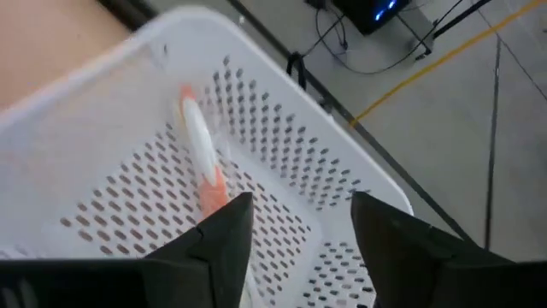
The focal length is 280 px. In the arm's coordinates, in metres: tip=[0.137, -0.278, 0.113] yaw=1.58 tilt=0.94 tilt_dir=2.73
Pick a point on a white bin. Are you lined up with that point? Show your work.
White bin: at (282, 145)
Where the gripper would land, going straight down: (215, 241)
Offset right in the picture ~ 0.029 m
Offset up in the picture ~ 0.062 m
Picture right, in the arm's axes = (cos(yaw), sin(yaw)) = (cos(1.58), sin(1.58)) = (-0.009, 1.000)
Picture up, in the arm's axes = (-sin(yaw), cos(yaw)) = (-1.000, -0.009)
Move = offset right * picture right + offset up * picture up = 0.029 * (-0.009, 1.000) + 0.062 * (-1.000, -0.009) = (-0.062, 0.028) m
Goal = tip + move = (0.137, -0.278) + (-0.062, 0.028) = (0.075, -0.250) m
Distance to move = sqrt((-0.062)**2 + 0.028**2) = 0.068 m
Lined up (within 0.02 m)? 0.068 >= 0.02, so no
